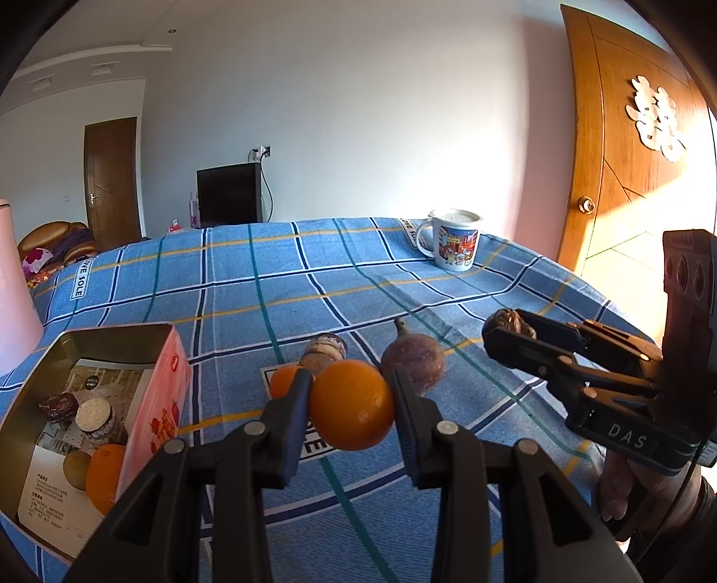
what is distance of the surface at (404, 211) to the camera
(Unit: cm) 123.6
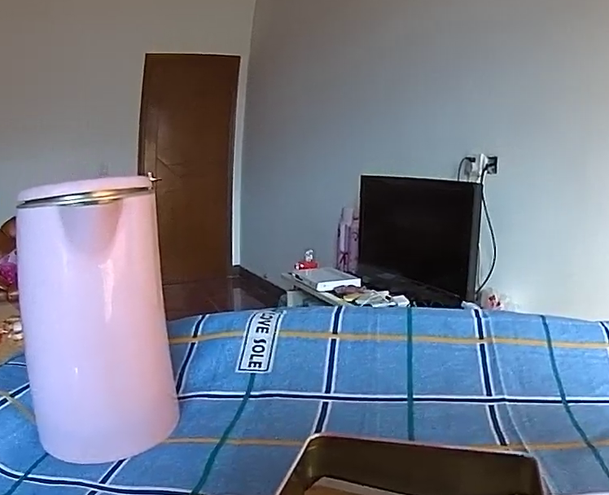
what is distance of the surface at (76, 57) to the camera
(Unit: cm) 378.1
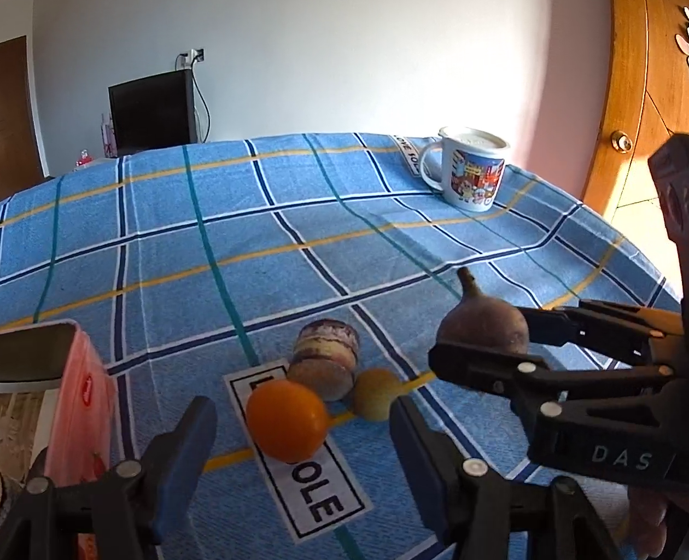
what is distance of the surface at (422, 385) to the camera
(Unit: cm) 17.9
